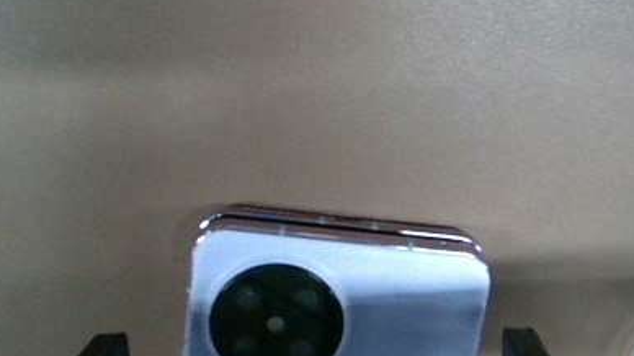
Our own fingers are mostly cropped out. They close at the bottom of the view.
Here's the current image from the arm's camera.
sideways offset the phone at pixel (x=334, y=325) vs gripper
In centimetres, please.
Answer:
right 0.5 cm
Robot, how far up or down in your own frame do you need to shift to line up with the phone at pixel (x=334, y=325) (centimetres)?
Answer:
up 0.5 cm
